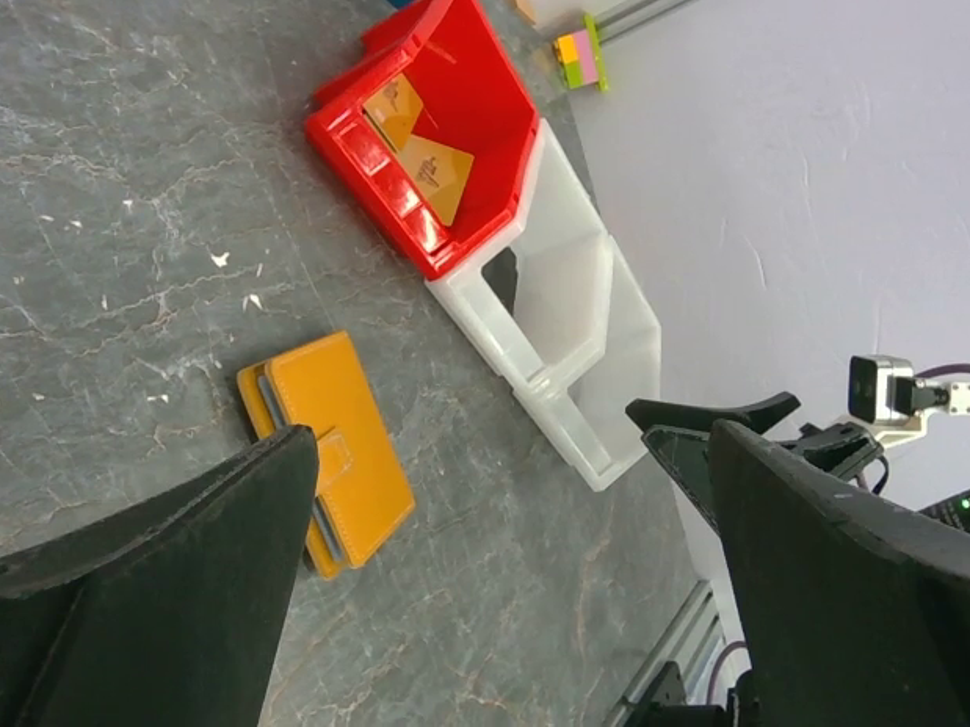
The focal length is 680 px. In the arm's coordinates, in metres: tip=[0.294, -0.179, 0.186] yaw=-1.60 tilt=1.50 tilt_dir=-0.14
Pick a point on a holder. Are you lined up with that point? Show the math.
Holder: pixel (337, 447)
Spot straight below the gripper: (76, 560)
Offset right in the picture ≈ 0.088 m
Offset up in the picture ≈ 0.070 m
Picture right, in the arm's axes = (cos(yaw), sin(yaw)) = (cos(-1.60), sin(-1.60)) = (-0.029, -1.000)
Picture up, in the arm's axes = (-sin(yaw), cos(yaw)) = (1.000, -0.029)
Move = offset right · picture right + offset up · picture up = 0.088 · (-0.029, -1.000) + 0.070 · (1.000, -0.029) = (0.067, -0.090) m
Target = tip + move = (0.294, -0.179) + (0.067, -0.090) = (0.361, -0.269) m
Length of the move = √(0.067² + (-0.090)²) = 0.112 m
Lined up (within 0.02 m)? 0.112 ≥ 0.02, so no
